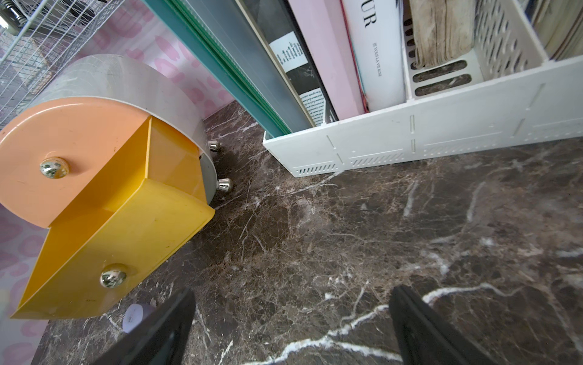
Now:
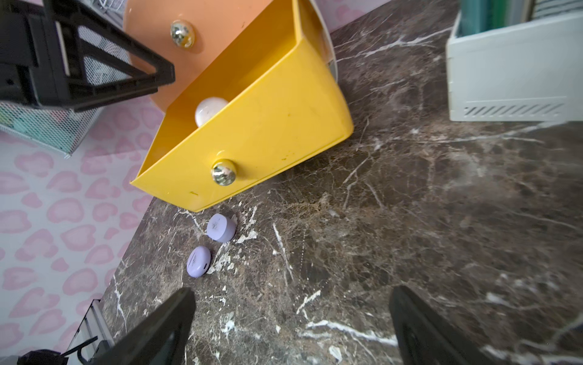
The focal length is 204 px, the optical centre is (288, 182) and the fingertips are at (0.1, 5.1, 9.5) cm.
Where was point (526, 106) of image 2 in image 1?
[322, 166]
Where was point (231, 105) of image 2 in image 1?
[102, 228]
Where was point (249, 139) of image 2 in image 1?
[129, 244]
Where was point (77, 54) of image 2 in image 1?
out of view
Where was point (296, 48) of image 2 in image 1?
[142, 184]
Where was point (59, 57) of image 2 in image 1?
out of view
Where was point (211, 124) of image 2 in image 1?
[89, 244]
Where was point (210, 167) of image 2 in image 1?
[99, 274]
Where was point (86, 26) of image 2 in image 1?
out of view
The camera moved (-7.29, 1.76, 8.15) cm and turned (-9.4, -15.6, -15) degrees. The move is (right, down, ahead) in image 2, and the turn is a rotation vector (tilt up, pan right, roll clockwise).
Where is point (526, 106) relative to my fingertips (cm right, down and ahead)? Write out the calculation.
Same point in image 1: (322, 166)
Lens distortion: small
With the camera's turn undone = (322, 166) rotated by (9.4, 15.6, 15) degrees = (393, 147)
Parallax in x = 393 − 526 = -133 px
Pixels from centre = 393 − 288 = 105 px
Depth = (focal length × move right − pixels from centre × move ahead) ÷ parallax = (204 × (-7.29) − 105 × 8.15) ÷ (-133) = (-1487.16 − 855.75) ÷ (-133) = -2342.91 ÷ (-133) = 17.6 cm
Right of the camera ≈ 20.6 cm
Down from the camera ≈ -6.2 cm
Offset = (right, down, depth) − fingertips = (20.6, -6.2, 17.6) − (0.1, 5.1, 9.5) = (20.5, -11.3, 8.1) cm
Between the fingers? no
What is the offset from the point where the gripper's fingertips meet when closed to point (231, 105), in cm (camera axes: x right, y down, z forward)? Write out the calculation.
Same point in image 1: (102, 228)
Lens distortion: small, but non-square pixels can throw off triangulation
Depth by eye ≈ 14.2 cm
Right of the camera ≈ -4.0 cm
Down from the camera ≈ -5.0 cm
Offset = (right, down, depth) − fingertips = (-4.0, -5.0, 14.2) − (0.1, 5.1, 9.5) = (-4.1, -10.1, 4.7) cm
Between the fingers? no
